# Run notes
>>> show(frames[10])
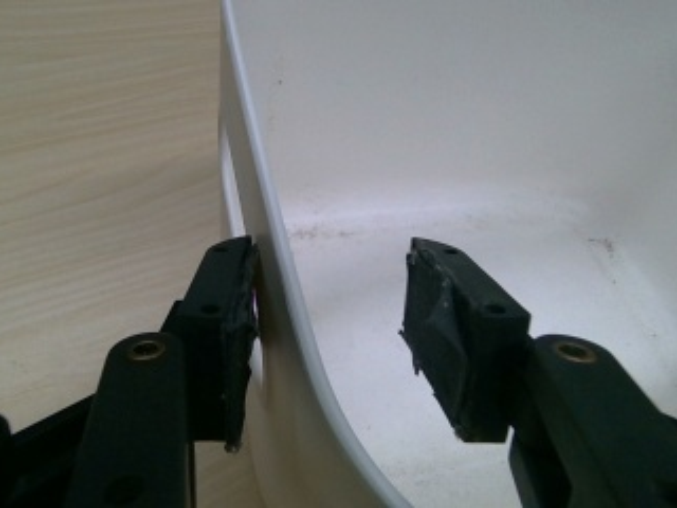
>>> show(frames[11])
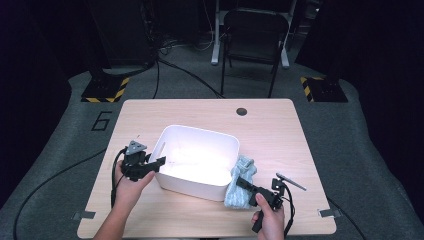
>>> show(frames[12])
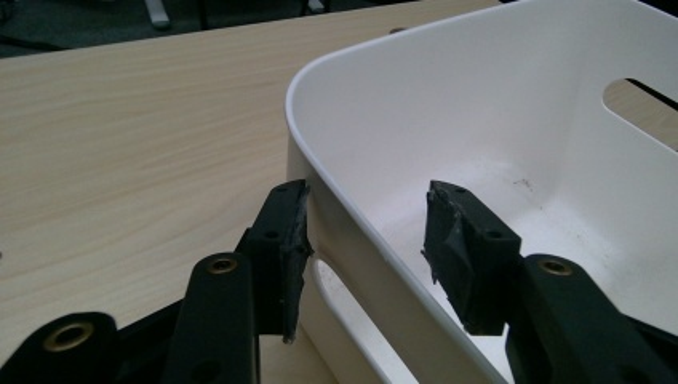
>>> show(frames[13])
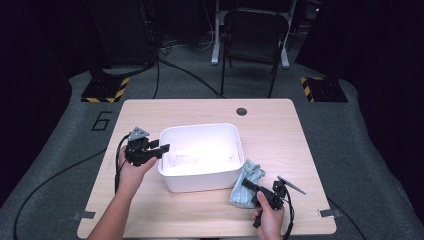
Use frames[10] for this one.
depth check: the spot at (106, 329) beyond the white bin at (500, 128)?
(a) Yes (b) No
b

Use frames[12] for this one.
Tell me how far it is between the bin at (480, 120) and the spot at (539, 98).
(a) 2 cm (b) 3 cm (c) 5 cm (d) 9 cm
c

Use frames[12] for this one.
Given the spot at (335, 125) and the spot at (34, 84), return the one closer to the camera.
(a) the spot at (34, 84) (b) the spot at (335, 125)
b

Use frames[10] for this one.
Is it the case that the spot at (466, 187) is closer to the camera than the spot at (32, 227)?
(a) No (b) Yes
a

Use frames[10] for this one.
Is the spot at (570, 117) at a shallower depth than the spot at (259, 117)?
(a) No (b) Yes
a

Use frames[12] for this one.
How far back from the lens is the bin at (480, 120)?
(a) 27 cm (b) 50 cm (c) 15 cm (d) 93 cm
a

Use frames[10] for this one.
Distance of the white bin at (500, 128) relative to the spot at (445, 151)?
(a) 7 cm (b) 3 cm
b

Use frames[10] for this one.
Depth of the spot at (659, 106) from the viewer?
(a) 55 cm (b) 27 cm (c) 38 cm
b

